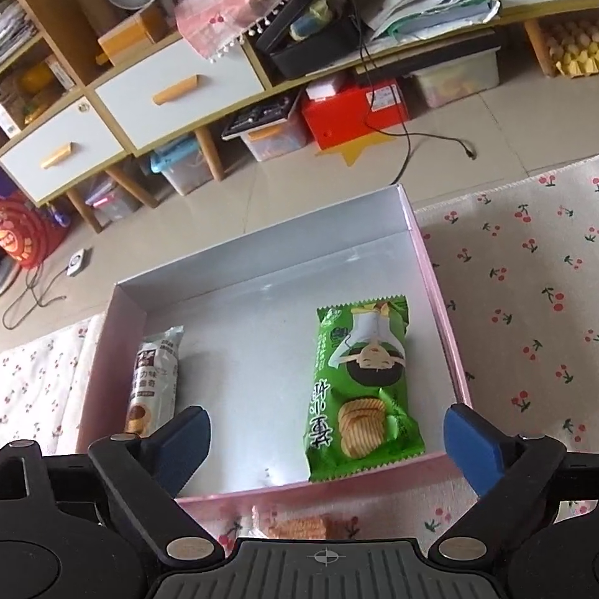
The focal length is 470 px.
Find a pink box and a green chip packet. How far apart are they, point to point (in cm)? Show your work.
Pink box: at (245, 297), depth ~ 36.5 cm
Green chip packet: at (358, 426), depth ~ 21.3 cm
Offset in the image plane ~ 10.2 cm
Depth offset = 36.5 - 21.3 = 15.2 cm
Straight-line distance = sqrt(offset in the image plane**2 + depth offset**2) = sqrt(10.2**2 + 15.2**2) = 18.3 cm
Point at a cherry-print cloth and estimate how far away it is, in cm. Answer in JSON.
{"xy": [38, 381], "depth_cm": 41.7}
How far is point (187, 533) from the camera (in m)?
0.061
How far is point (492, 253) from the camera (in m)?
0.307
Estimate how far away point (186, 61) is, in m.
0.875
